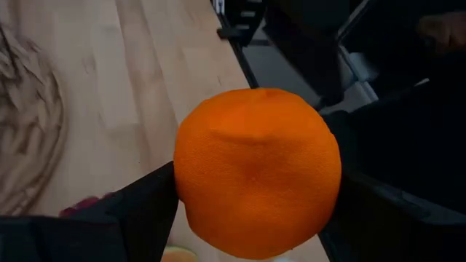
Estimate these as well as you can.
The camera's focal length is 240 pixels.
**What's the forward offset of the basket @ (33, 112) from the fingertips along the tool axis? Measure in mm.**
165 millimeters

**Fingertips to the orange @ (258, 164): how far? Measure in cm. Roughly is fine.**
3 centimeters

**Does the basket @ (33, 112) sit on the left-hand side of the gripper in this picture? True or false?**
true

